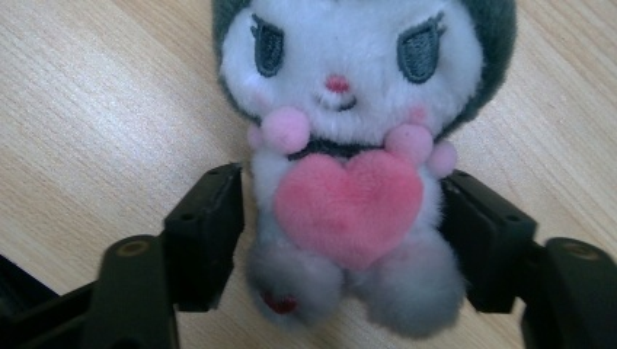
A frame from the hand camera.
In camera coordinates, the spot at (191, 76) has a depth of 105 millimeters.
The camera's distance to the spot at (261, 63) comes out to 68 millimeters.
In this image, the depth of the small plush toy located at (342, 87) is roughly 64 millimeters.
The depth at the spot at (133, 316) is 48 millimeters.
